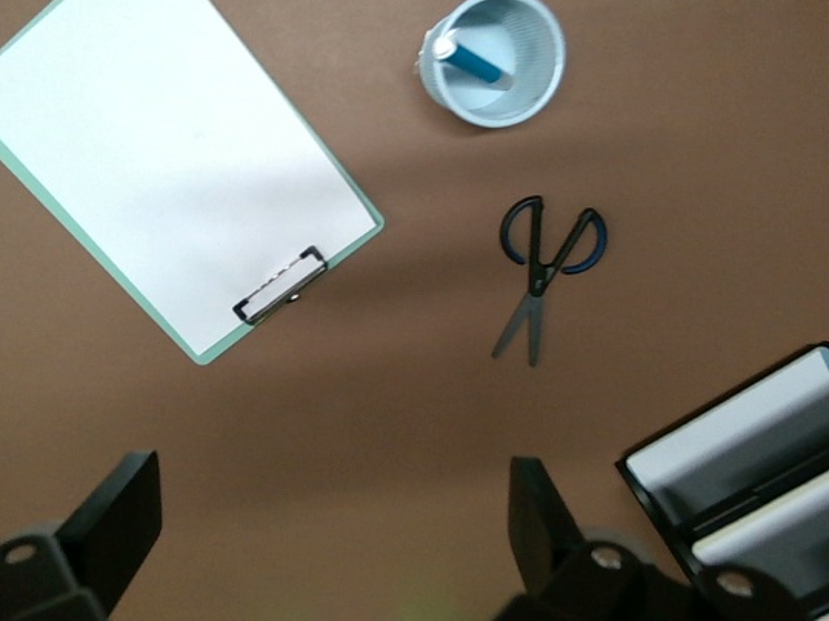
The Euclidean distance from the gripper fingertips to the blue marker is 29.4 cm.
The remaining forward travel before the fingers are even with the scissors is 38.2 cm.
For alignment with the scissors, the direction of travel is right.
